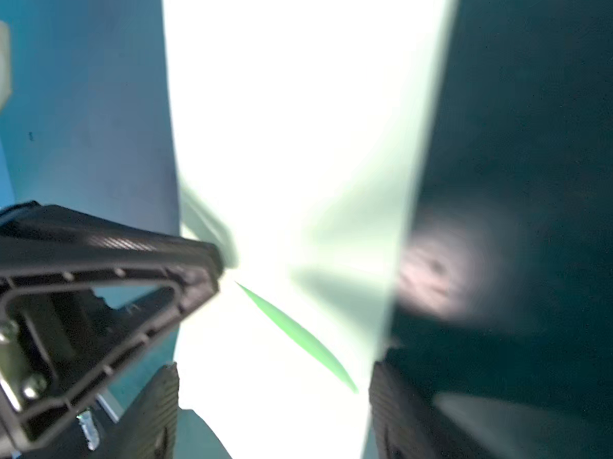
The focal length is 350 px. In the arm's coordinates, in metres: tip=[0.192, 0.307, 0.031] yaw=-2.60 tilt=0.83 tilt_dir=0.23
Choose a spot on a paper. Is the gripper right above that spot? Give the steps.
Paper: pixel (308, 115)
Spot straight below the gripper: (317, 345)
Gap right in the picture ≈ -0.003 m
Gap up in the picture ≈ 0.067 m
Picture right, in the arm's axes = (cos(yaw), sin(yaw)) = (cos(-2.60), sin(-2.60)) = (-0.857, -0.516)
Picture up, in the arm's axes = (-sin(yaw), cos(yaw)) = (0.516, -0.857)
Move = gap right * picture right + gap up * picture up = -0.003 * (-0.857, -0.516) + 0.067 * (0.516, -0.857) = (0.037, -0.056) m
Goal = tip + move = (0.192, 0.307) + (0.037, -0.056) = (0.229, 0.251) m
Length of the move = sqrt(0.037^2 + (-0.056)^2) = 0.067 m
Lined up (within 0.02 m)? 0.067 >= 0.02, so no
